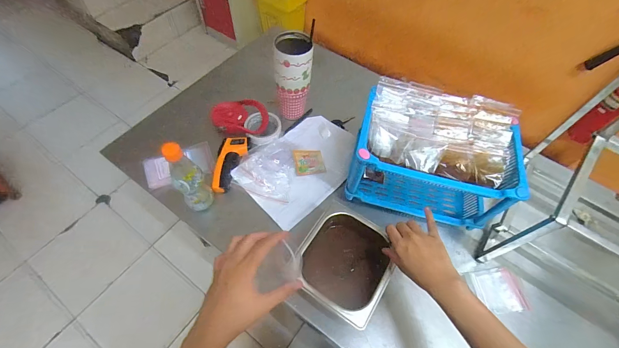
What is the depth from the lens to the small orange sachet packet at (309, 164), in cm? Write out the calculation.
Edge pixels: (294, 162), (324, 162)
Physical size across the line of sight ≈ 7.5 cm
Apparent size = 324 - 294 = 30 px
Focal length ≈ 290 px
Depth = focal length · physical size / apparent size = 290 · 7.5 / 30 = 72.5 cm
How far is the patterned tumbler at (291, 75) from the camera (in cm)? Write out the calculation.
Edge pixels: (293, 30), (288, 120)
Physical size across the line of sight ≈ 22.8 cm
Apparent size = √((293 - 288)² + (120 - 30)²) = 90 px
Depth = focal length · physical size / apparent size = 290 · 22.8 / 90 = 73.5 cm
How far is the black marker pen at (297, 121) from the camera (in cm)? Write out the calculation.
Edge pixels: (283, 133), (313, 109)
Physical size across the line of sight ≈ 10.4 cm
Apparent size = √((313 - 283)² + (133 - 109)²) = 38 px
Depth = focal length · physical size / apparent size = 290 · 10.4 / 38 = 79.4 cm
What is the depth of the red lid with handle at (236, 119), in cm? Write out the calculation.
Edge pixels: (210, 116), (269, 116)
Physical size across the line of sight ≈ 15.5 cm
Apparent size = 269 - 210 = 59 px
Depth = focal length · physical size / apparent size = 290 · 15.5 / 59 = 76.2 cm
